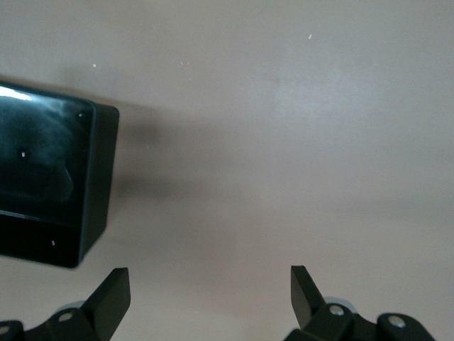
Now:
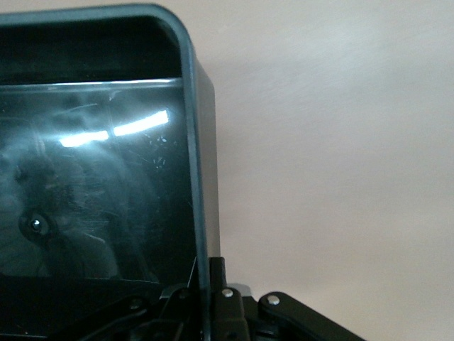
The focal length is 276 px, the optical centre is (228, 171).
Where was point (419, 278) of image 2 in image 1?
[269, 257]
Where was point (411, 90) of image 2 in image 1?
[286, 134]
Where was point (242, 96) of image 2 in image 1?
[182, 107]
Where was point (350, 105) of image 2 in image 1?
[246, 131]
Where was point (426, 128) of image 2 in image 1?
[291, 160]
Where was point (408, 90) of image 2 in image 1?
[285, 133]
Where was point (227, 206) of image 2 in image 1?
[156, 170]
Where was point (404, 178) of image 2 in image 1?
[271, 187]
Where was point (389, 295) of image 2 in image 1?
[247, 262]
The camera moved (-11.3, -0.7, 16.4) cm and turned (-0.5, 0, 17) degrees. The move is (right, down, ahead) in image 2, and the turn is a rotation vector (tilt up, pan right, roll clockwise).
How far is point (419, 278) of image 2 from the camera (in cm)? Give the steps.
Match in image 1: (269, 257)
Lens distortion: small
Corrected for the turn = (269, 257) rotated by (0.5, 0, -17) degrees = (292, 239)
Shift in x = 292 - 419 = -127 px
Pixels from centre = 292 - 228 = 64 px
Depth = (focal length * move right - pixels from centre * move ahead) / shift = (276 * (-11.3) - 64 * 16.4) / (-127) = (-3118.8 - 1049.6) / (-127) = -4168.4 / (-127) = 32.8 cm
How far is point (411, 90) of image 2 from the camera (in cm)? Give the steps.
Match in image 1: (286, 134)
Lens distortion: small
Corrected for the turn = (286, 134) rotated by (0.5, 0, -17) degrees = (272, 116)
Shift in x = 272 - 411 = -139 px
Pixels from centre = 272 - 228 = 44 px
Depth = (focal length * move right - pixels from centre * move ahead) / shift = (276 * (-11.3) - 44 * 16.4) / (-139) = (-3118.8 - 721.6) / (-139) = -3840.4 / (-139) = 27.6 cm
